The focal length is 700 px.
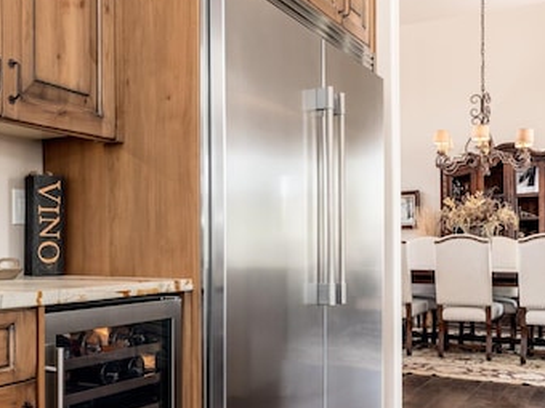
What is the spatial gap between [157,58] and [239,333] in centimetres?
91

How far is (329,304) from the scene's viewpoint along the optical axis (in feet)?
8.91

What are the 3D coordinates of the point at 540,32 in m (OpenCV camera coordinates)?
(2.95, -1.89, 8.28)

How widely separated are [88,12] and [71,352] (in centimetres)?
108

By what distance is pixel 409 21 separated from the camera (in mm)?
8803

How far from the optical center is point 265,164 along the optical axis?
7.81 feet

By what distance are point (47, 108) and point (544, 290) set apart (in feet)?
15.7

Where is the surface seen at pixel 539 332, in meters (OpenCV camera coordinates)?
(2.49, 1.21, 6.86)

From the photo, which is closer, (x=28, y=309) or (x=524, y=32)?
(x=28, y=309)

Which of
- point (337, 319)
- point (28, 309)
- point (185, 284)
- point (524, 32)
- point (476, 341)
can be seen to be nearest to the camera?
point (28, 309)

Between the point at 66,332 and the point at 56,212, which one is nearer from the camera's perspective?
the point at 66,332

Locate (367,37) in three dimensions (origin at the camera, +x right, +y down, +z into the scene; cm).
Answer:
(47, -84, 367)

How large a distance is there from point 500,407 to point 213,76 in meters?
3.11

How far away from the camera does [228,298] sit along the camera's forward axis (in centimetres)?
215

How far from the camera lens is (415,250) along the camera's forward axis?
6546 mm

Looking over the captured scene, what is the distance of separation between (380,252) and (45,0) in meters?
2.07

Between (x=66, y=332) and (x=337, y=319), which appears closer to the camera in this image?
(x=66, y=332)

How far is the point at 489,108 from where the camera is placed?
8264 mm

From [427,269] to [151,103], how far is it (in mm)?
4707

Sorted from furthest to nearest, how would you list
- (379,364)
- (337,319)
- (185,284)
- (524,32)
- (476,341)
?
(524,32)
(476,341)
(379,364)
(337,319)
(185,284)

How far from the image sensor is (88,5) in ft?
7.14

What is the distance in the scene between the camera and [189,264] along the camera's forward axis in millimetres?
2123

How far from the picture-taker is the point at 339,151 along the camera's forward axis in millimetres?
2973
